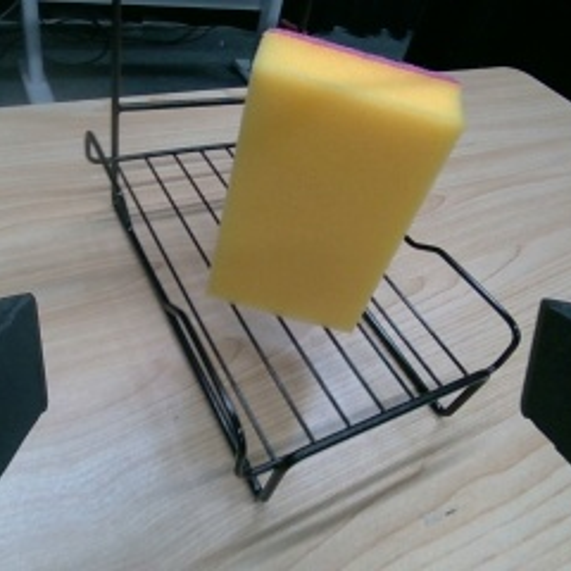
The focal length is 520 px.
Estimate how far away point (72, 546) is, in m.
0.190
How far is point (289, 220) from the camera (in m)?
0.190
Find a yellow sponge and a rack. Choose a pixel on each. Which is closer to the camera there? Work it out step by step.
Yellow sponge: pixel (350, 122), depth ≈ 16.0 cm
Rack: pixel (303, 384), depth ≈ 25.5 cm
Depths: 16.0 < 25.5
Closer: yellow sponge
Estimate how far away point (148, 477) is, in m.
0.211
